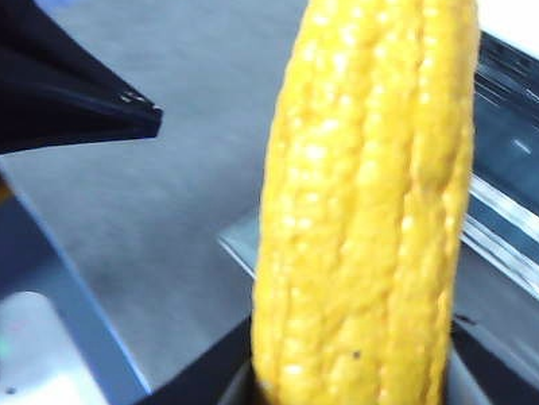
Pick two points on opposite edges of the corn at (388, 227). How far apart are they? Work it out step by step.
True span: about 3.3 cm
Opposite edges: (261, 215), (458, 234)
Span in the image = sqrt((458 - 261)^2 + (234 - 215)^2) = 198 px
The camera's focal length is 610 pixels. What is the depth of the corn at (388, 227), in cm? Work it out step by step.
Depth = focal length * true span / span in the image = 610 * 3.3 / 198 = 10.2 cm
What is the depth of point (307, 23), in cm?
10.2
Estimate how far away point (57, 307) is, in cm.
50.2
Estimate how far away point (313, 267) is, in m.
0.096
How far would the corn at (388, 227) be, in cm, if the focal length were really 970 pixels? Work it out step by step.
Depth = focal length * true span / span in the image = 970 * 3.3 / 198 = 16.2 cm
